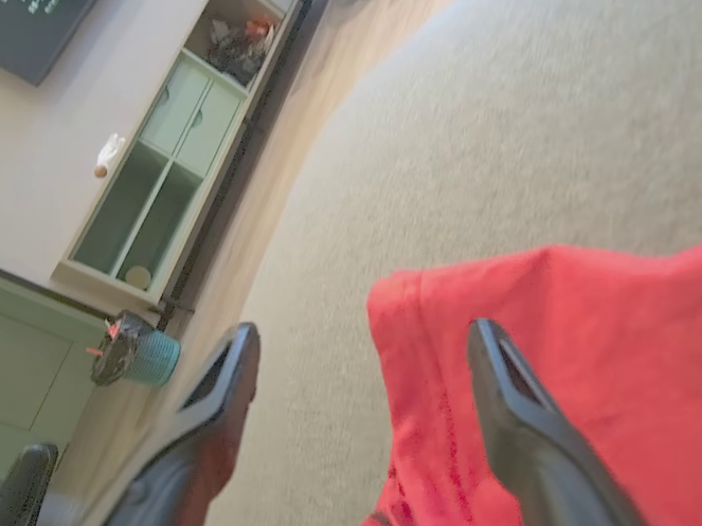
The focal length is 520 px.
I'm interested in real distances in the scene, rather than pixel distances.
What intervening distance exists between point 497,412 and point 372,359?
0.592 ft

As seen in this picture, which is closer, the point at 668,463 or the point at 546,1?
the point at 668,463

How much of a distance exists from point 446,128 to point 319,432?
18.5 centimetres

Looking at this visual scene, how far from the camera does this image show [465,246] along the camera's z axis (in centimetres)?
23.7

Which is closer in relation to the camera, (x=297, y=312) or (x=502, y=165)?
(x=502, y=165)

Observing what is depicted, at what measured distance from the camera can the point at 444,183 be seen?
0.275 m

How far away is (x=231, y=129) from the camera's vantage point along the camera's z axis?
2.284m

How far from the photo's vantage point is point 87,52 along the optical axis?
7.689ft

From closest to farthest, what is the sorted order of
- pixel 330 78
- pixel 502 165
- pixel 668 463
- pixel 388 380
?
pixel 668 463, pixel 388 380, pixel 502 165, pixel 330 78

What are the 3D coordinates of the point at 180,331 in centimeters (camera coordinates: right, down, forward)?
(-69.6, 28.3, 213.0)

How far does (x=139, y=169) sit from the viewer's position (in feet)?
6.978

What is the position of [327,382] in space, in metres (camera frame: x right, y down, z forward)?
(-0.013, 0.068, 0.292)

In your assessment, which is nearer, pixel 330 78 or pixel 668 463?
pixel 668 463

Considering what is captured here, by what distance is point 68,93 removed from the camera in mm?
2284

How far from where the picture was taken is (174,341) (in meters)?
2.003

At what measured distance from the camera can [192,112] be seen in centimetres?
220.5

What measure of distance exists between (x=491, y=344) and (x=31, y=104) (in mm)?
2599

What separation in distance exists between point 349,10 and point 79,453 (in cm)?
243.5

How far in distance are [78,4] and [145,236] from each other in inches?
41.55

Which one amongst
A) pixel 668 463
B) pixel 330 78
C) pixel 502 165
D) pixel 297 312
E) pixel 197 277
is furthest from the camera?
pixel 197 277

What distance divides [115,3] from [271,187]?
1.269m

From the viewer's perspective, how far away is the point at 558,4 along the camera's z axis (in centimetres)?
26.6

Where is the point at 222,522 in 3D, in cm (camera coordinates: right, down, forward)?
(-8.6, 17.5, 34.4)
